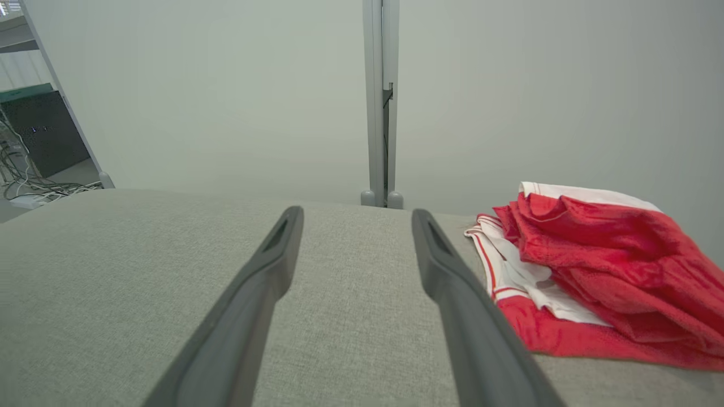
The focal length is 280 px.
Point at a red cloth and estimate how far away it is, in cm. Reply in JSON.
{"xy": [634, 270], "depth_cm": 19.7}
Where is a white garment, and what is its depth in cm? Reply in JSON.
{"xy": [516, 277], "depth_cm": 25.9}
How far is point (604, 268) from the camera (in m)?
0.199
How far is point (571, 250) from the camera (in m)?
0.213
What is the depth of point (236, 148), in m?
0.766
